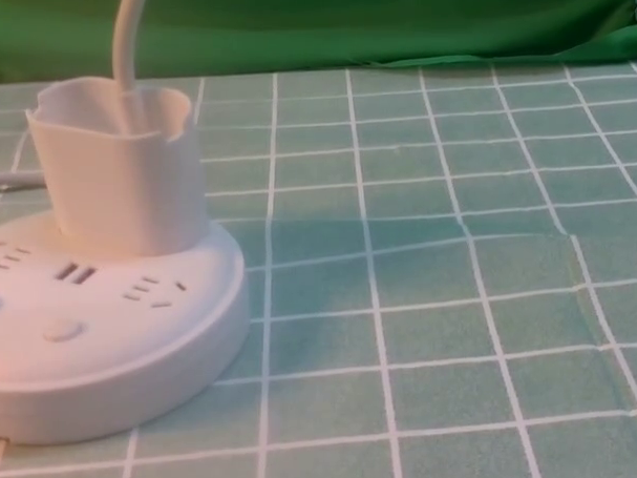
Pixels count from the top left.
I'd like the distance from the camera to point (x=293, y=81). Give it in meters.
Its depth is about 0.630 meters.

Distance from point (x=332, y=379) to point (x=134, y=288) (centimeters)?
8.7 centimeters or so.

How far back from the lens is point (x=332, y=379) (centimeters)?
I'd say 38.0 centimeters.

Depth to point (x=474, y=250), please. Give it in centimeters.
The depth is 44.8 centimeters.

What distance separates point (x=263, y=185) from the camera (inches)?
Depth: 20.3 inches.

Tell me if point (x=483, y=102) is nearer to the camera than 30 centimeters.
no

